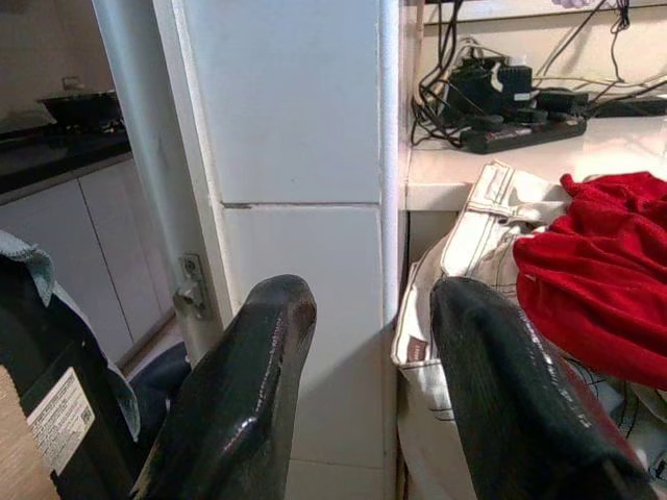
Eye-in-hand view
i need the depth for the white tiled pillar at (292, 156) Around 288 millimetres
What's the camera depth reading for pixel (257, 380)? Around 62 millimetres
I need the depth offset of pixel (243, 215) relative to pixel (26, 396), please. Around 73 millimetres
Could you work out the distance between the white tiled pillar at (292, 156) and pixel (243, 215)? Around 60 millimetres
So how far away from us is pixel (338, 327) in this picture? Around 348 millimetres
